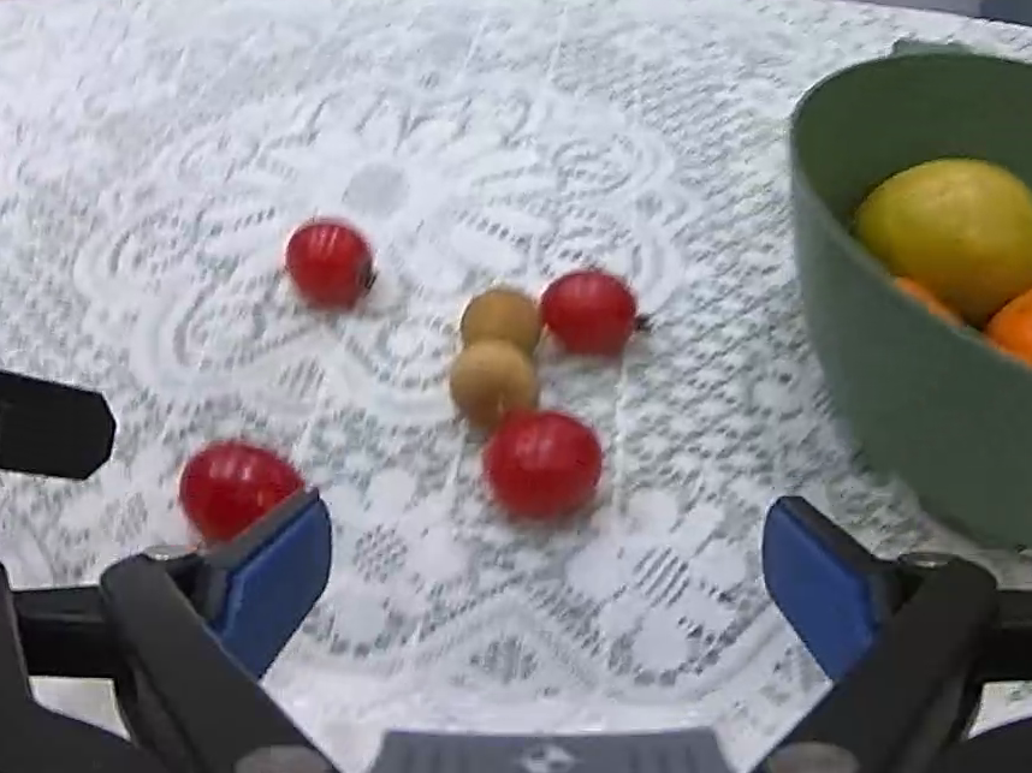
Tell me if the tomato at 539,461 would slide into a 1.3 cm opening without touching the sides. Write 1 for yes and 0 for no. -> 0
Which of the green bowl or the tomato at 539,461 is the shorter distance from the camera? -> The green bowl
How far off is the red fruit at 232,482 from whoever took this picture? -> 22.2 cm
